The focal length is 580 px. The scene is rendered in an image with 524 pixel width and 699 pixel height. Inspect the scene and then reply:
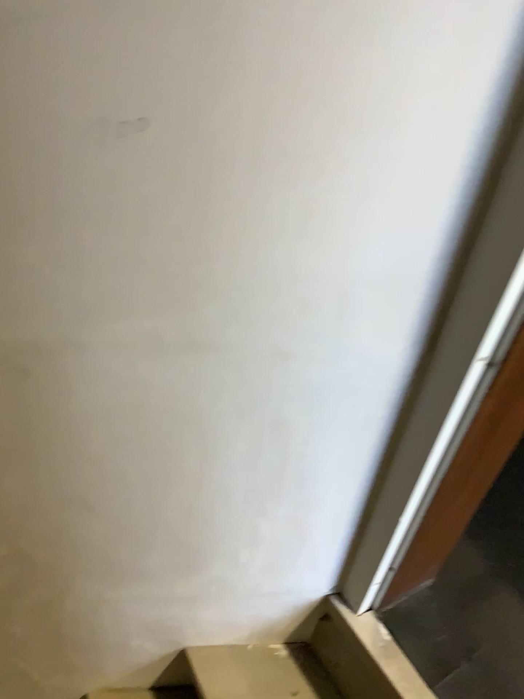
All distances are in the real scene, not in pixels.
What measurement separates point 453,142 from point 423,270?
0.37 feet

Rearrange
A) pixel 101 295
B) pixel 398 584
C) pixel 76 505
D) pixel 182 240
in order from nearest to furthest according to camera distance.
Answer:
pixel 182 240 → pixel 101 295 → pixel 76 505 → pixel 398 584

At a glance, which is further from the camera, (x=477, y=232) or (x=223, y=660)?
(x=223, y=660)

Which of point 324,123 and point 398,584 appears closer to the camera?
point 324,123

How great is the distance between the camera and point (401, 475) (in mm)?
675

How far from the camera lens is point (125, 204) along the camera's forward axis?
17.8 inches

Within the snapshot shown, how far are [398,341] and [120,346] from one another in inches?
10.5

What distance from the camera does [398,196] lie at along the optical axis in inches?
18.1

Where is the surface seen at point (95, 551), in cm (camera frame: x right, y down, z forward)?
(-22, 28, 78)

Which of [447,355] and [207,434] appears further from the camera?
[207,434]

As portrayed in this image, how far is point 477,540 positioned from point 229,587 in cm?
44

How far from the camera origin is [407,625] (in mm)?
869

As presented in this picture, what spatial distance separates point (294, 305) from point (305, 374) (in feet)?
0.29

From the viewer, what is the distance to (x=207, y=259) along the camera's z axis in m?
0.49

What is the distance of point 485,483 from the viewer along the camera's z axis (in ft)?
2.35

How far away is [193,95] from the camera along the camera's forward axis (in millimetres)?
399

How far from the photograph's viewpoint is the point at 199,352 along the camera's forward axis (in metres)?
0.56

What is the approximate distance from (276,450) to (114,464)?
0.60 feet

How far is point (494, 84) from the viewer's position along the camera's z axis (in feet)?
1.34

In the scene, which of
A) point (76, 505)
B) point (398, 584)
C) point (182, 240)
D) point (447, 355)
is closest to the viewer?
point (182, 240)

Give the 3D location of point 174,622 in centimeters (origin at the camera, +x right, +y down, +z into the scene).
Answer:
(-14, 45, 94)

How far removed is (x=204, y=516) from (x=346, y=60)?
552 millimetres

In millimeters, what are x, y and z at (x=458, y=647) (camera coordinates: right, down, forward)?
(290, 447, 854)
